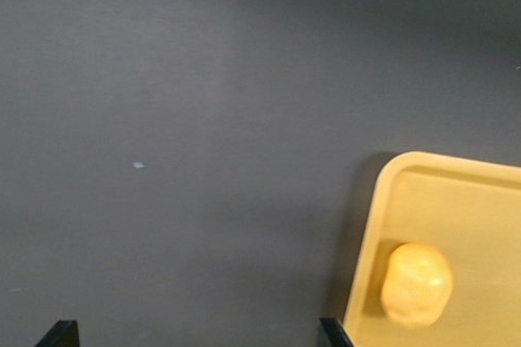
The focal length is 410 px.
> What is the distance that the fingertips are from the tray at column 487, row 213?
About 40.9 centimeters straight-line.
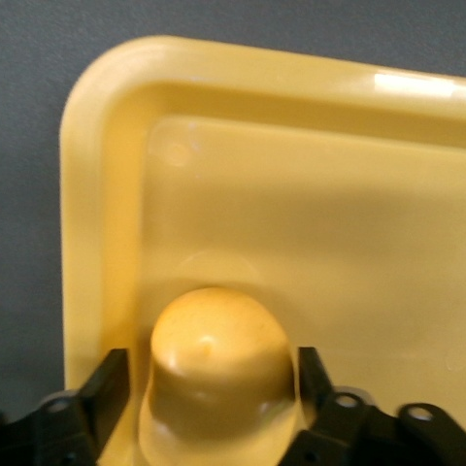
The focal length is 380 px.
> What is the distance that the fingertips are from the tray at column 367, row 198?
About 10.6 centimeters straight-line.
